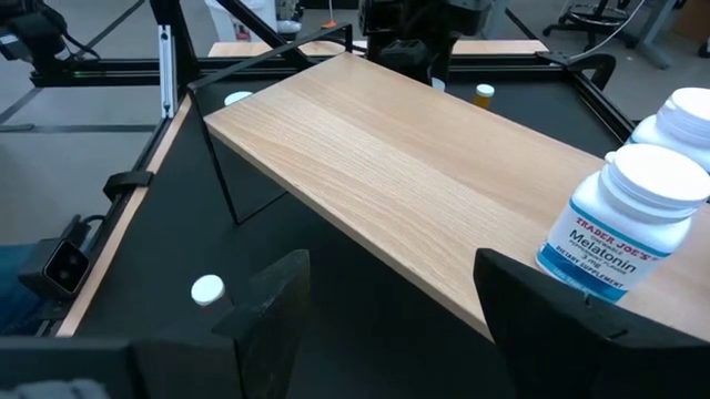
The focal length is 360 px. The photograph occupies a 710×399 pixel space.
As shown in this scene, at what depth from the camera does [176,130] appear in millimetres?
568

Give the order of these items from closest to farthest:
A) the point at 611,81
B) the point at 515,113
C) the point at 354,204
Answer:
the point at 354,204, the point at 515,113, the point at 611,81

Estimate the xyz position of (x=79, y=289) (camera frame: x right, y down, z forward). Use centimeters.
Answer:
(-28.4, 9.1, 36.6)

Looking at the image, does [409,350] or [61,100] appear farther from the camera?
[61,100]

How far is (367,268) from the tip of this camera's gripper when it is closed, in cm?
28.9

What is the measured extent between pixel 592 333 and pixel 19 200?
85.83 inches

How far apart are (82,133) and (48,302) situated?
2.03 m

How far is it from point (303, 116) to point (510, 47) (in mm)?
663

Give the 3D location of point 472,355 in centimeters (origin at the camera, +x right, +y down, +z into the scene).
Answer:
(10.6, 14.1, 32.9)

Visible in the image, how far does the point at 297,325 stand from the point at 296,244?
1.073 ft

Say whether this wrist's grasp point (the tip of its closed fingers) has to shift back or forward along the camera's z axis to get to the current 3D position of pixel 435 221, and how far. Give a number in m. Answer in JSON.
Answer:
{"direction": "forward", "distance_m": 0.140}

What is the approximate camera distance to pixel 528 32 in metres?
2.90

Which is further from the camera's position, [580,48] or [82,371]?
[580,48]

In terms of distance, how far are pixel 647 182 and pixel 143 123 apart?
7.601 ft

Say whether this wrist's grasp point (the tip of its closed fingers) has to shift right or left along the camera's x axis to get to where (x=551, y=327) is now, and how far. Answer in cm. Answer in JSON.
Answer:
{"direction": "right", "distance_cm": 2.8}

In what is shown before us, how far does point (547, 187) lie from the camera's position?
272mm

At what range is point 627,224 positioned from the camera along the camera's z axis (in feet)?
0.55

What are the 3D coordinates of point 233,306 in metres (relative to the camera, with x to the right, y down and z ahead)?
(-0.024, 0.020, 0.069)

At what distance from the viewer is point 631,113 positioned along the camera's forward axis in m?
2.11

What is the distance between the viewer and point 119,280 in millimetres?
379

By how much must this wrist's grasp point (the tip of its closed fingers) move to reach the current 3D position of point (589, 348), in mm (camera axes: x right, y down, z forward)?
(29, 7, -48)

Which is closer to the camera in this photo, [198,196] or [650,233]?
[650,233]

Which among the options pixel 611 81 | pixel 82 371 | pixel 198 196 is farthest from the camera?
pixel 611 81

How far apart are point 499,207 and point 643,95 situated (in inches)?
106.32

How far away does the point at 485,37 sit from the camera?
2.88 m

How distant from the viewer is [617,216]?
0.556 ft

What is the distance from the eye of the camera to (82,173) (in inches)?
67.79
